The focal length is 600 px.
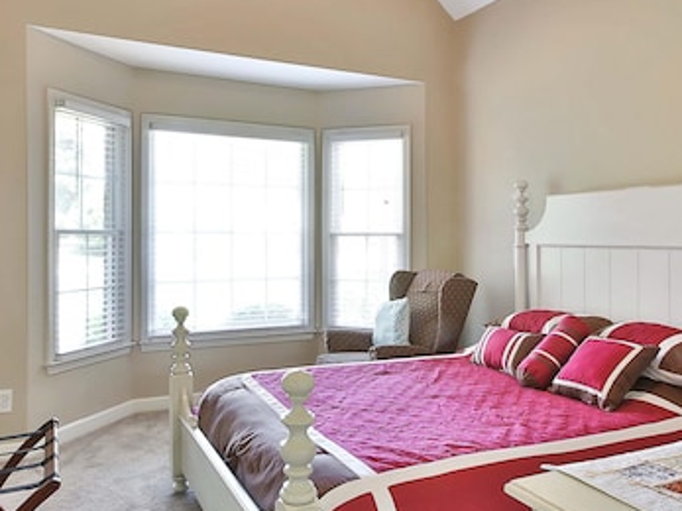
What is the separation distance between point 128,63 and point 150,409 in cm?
241

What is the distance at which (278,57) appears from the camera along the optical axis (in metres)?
4.00

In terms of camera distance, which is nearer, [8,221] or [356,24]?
[8,221]

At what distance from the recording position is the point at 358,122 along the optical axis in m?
4.66

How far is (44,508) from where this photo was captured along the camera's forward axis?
111 inches

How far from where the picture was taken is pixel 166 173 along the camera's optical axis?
4294mm

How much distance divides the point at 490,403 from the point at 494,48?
109 inches

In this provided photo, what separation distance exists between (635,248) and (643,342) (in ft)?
2.09

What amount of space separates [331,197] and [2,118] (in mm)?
2312

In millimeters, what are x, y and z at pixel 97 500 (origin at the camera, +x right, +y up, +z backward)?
(-1165, -1171, -2896)

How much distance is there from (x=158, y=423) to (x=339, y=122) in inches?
101

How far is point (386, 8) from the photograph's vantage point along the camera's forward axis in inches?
171

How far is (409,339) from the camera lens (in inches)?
159

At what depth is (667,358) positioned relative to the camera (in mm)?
2532

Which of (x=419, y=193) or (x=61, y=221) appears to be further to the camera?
(x=419, y=193)

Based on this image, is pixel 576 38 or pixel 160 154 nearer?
pixel 576 38

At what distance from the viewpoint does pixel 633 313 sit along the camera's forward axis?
3129 mm

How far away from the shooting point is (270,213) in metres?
4.67

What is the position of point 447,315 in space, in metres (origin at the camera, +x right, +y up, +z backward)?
(0.70, -0.39, -3.96)

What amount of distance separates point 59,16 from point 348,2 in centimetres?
189

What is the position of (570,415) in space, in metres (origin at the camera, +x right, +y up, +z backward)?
(0.88, -0.61, -2.28)
